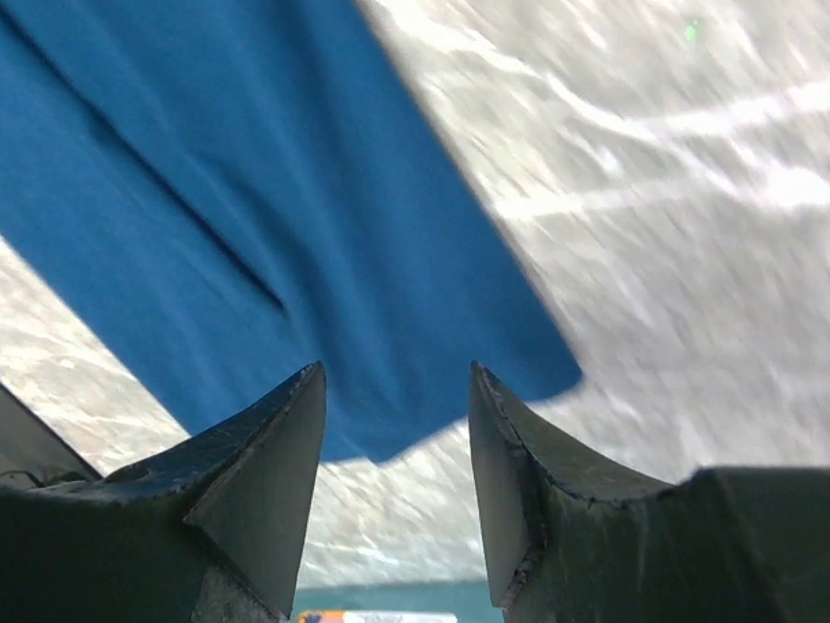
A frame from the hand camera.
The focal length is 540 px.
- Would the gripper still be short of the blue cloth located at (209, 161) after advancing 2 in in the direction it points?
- yes
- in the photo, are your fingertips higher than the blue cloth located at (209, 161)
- no
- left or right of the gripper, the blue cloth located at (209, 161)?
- left
